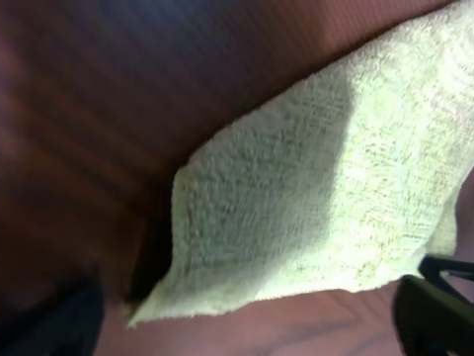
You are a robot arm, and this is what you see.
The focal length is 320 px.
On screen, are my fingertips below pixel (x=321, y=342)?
no

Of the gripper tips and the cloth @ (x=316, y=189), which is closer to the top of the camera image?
the cloth @ (x=316, y=189)

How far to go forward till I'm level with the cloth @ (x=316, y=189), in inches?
1.8 inches

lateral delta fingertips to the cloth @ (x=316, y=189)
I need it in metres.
right: 0.032 metres

